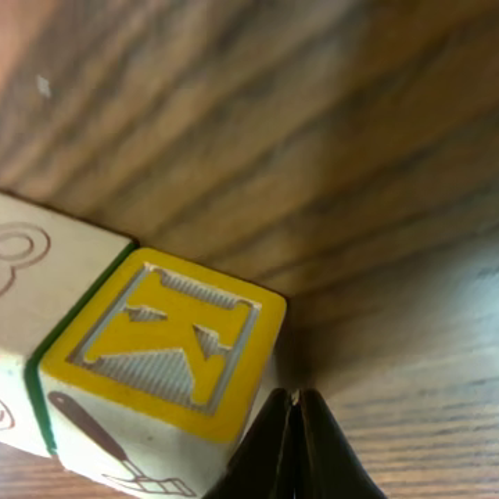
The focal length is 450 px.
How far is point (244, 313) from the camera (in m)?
0.077
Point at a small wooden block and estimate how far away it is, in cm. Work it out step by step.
Location: (151, 366)
Edges: (58, 339), (249, 410)
Apparent span = sqrt((249 - 58)**2 + (410 - 339)**2) = 204 px
Real span ~ 3.1 cm
Distance from the camera = focal length * real span / apparent span = 450 * 3.1 / 204 = 6.8 cm
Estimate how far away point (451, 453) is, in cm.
10.0
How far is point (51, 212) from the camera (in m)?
0.083
